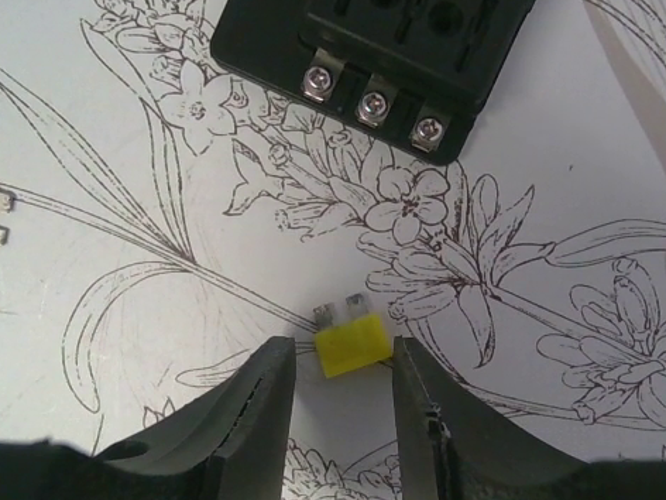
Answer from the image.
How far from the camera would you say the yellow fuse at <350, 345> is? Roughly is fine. 15 cm
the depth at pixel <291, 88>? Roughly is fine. 15 cm
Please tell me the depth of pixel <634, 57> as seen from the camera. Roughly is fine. 15 cm
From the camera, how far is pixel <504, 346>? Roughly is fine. 15 cm
